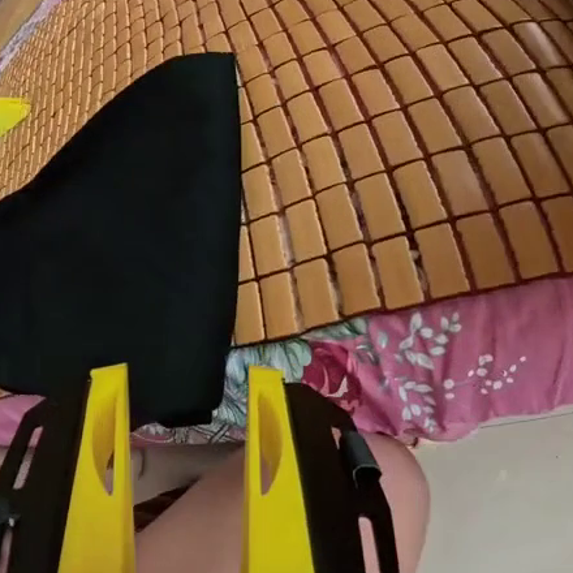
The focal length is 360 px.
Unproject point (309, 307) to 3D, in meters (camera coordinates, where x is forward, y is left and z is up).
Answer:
(0.233, -0.014, -0.013)

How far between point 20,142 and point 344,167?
582 millimetres

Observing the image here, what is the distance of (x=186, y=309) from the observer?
23.9 centimetres

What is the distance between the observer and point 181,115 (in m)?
0.290

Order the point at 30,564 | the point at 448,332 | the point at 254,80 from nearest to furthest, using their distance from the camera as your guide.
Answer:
the point at 30,564
the point at 448,332
the point at 254,80

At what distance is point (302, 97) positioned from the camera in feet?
0.889

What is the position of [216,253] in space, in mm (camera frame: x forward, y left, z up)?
(250, 47, 23)

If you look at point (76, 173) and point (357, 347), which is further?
point (76, 173)

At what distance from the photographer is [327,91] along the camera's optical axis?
0.264 meters

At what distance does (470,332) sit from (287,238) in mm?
129

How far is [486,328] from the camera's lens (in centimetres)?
19.6

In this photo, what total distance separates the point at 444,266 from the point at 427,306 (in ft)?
0.081

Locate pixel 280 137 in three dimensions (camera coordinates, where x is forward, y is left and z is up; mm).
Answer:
(271, 0, 111)

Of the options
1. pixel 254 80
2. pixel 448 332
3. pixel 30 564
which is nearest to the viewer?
pixel 30 564

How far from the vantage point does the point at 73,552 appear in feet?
0.153

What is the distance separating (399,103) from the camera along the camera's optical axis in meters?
0.239

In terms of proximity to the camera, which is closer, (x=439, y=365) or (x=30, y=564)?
(x=30, y=564)

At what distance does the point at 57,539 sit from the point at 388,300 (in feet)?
0.658

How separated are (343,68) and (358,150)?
77mm

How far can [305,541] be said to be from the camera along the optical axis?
61 millimetres

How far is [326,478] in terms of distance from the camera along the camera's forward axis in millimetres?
77

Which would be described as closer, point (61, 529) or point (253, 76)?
point (61, 529)

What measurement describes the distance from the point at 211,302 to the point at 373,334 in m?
0.105
